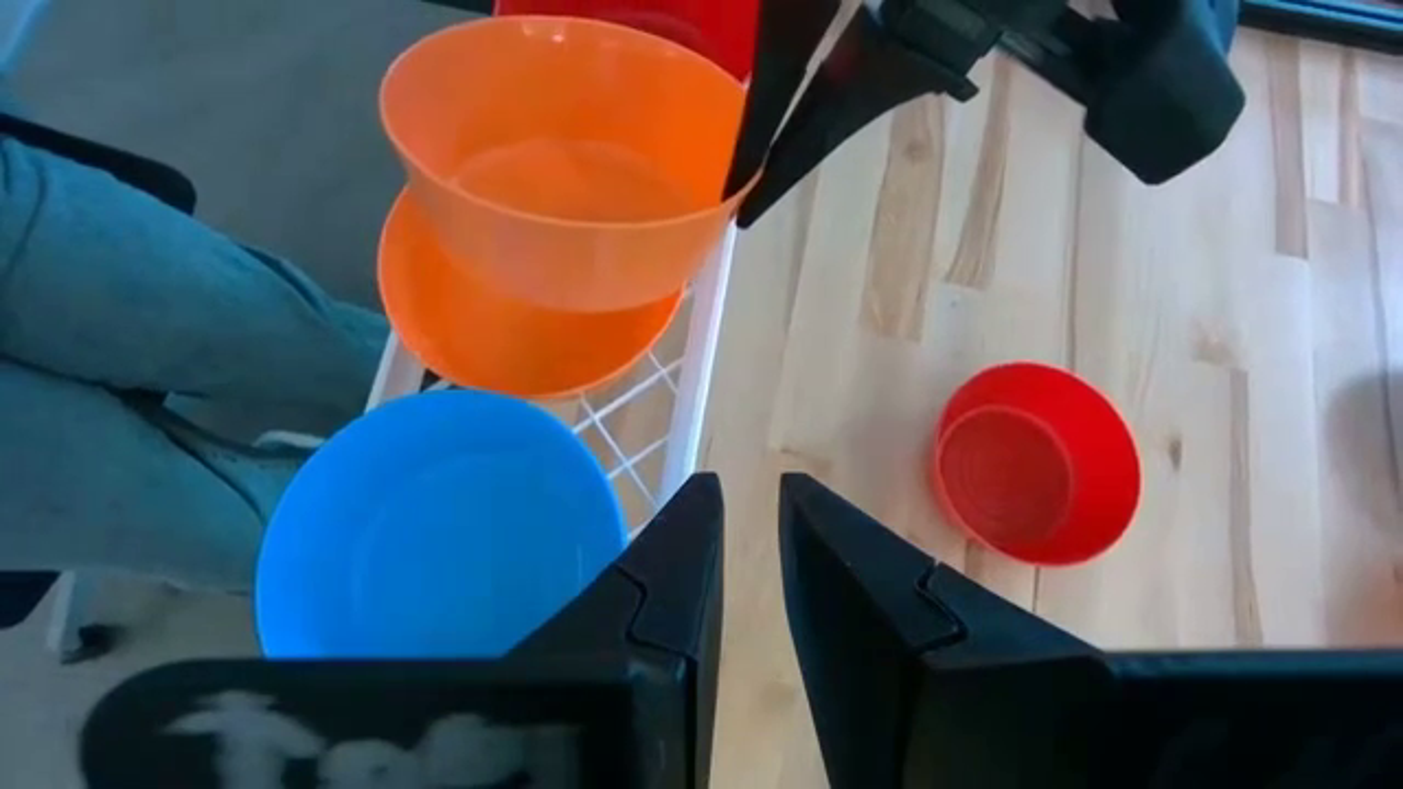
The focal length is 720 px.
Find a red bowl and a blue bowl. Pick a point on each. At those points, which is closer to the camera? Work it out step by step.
Red bowl: at (1035, 463), depth ~ 44.9 cm
Blue bowl: at (446, 529), depth ~ 27.2 cm
Compare the depths: 27.2 < 44.9
Closer: blue bowl
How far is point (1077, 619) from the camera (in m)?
0.424
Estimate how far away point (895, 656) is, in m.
0.066
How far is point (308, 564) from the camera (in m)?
0.244
